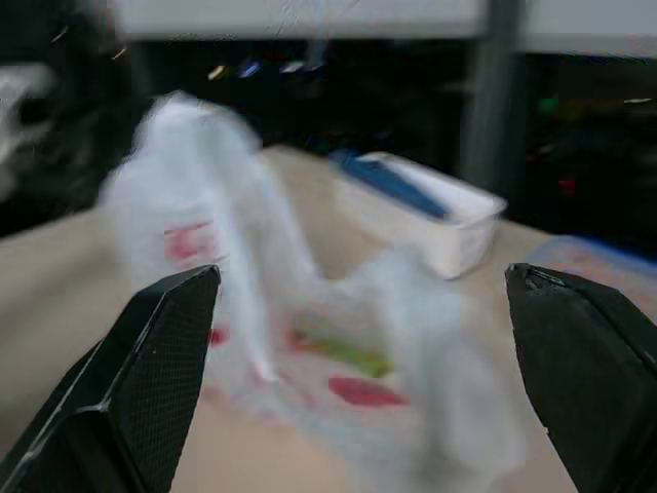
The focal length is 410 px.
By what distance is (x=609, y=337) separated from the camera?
0.07 metres

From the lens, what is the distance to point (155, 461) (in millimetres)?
66

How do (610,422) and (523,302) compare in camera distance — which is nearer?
(610,422)

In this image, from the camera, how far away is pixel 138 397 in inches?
2.42

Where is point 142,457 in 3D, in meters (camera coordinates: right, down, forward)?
(-0.028, 0.033, 0.063)

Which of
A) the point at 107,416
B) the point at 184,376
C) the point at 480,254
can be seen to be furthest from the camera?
the point at 480,254

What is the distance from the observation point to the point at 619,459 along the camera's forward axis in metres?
0.06

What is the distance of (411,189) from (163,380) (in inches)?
18.52

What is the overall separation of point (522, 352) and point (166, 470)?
79 mm

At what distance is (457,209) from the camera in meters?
0.52

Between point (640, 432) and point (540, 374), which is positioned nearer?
point (640, 432)

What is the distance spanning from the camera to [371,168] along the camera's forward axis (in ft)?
1.82

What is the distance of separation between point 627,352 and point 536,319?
0.078 feet

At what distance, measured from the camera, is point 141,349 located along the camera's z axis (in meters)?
0.06

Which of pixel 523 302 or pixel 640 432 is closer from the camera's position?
pixel 640 432

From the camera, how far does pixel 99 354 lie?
62 mm

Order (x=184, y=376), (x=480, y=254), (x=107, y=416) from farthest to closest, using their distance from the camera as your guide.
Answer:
(x=480, y=254) > (x=184, y=376) > (x=107, y=416)

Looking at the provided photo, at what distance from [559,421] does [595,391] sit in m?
0.01

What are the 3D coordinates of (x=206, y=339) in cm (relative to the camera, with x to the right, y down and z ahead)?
(-2.7, 2.2, 9.4)

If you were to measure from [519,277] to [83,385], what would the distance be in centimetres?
9.0

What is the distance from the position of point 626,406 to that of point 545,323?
0.02m

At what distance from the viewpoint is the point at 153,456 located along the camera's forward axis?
6.5 cm

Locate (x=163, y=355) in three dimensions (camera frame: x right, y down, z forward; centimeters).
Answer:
(-2.8, 1.9, 7.0)
